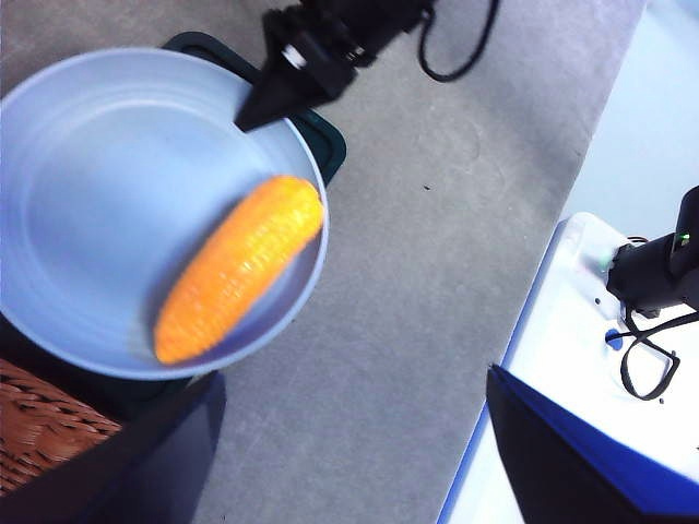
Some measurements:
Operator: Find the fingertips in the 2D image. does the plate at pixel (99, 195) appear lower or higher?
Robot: higher
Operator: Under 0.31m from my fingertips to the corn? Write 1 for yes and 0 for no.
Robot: 1
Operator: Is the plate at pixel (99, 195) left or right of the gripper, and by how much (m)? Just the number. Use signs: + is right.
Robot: -0.158
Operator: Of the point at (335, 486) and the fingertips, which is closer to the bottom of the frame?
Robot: the point at (335, 486)
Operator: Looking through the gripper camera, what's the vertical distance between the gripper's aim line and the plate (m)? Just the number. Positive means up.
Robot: 0.003
